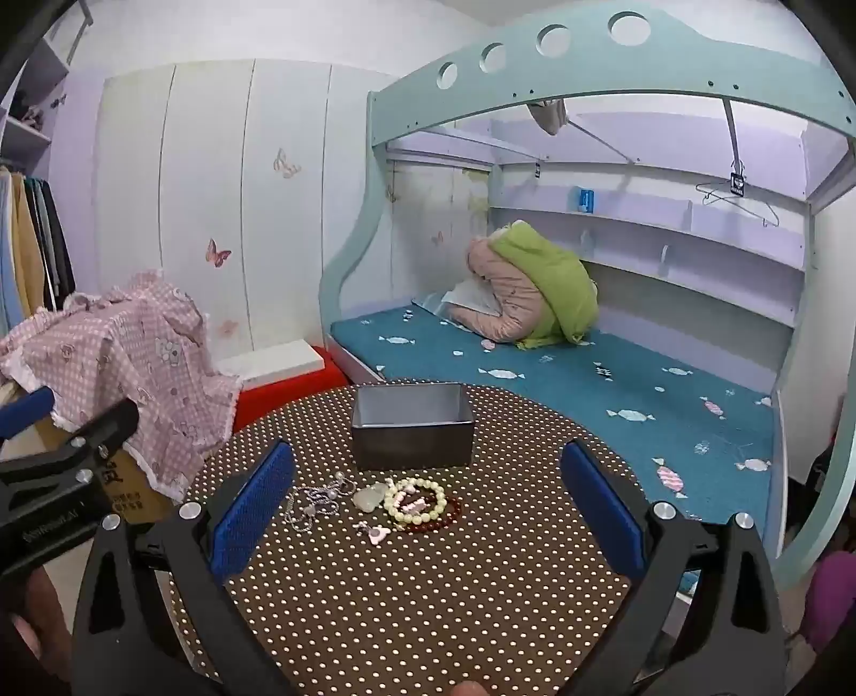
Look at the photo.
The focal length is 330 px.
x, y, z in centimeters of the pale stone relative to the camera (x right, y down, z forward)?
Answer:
(-6.3, 16.4, 33.6)
